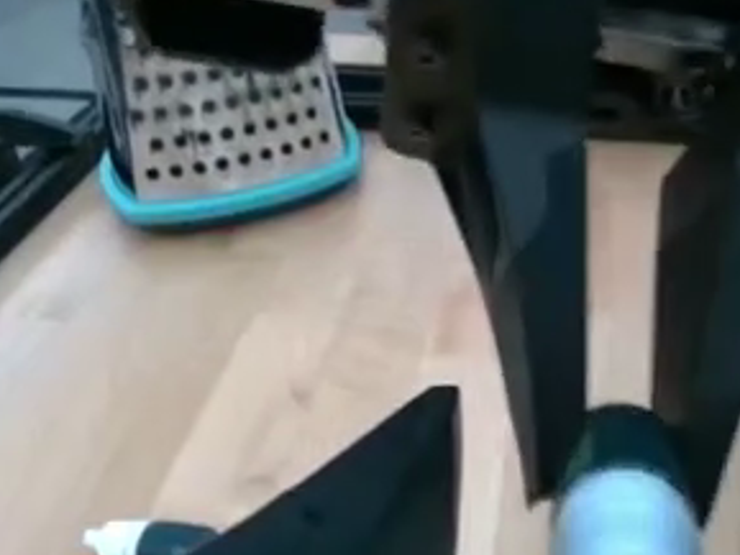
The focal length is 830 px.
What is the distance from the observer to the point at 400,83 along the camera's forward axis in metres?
0.135

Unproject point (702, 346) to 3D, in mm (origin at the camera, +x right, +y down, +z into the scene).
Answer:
(51, 11, 120)

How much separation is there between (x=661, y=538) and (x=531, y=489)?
2.8cm

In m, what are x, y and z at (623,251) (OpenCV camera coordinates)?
(0.148, -0.015, 0.468)

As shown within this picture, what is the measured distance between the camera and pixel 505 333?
5.06 inches

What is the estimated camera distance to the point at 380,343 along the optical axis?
0.430 metres

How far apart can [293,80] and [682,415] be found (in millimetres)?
411

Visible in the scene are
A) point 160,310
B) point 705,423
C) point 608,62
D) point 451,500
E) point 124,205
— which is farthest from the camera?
point 124,205

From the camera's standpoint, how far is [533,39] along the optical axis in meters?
0.117

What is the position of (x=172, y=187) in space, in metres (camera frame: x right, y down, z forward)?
(-0.110, -0.052, 0.506)

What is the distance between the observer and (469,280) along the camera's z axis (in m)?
0.463

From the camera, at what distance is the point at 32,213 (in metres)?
0.547

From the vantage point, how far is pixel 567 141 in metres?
0.123

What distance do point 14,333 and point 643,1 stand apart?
1.342ft

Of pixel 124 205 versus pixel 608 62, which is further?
pixel 124 205

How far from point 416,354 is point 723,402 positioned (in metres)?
0.302

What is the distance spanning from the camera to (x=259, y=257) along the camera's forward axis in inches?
19.73

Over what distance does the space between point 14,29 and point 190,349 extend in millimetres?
3256

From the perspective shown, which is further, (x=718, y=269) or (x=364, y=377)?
(x=364, y=377)

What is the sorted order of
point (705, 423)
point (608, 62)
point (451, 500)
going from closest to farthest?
point (451, 500) < point (705, 423) < point (608, 62)

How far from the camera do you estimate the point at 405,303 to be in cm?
45.2

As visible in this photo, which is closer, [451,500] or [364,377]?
[451,500]

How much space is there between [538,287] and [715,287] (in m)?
0.028
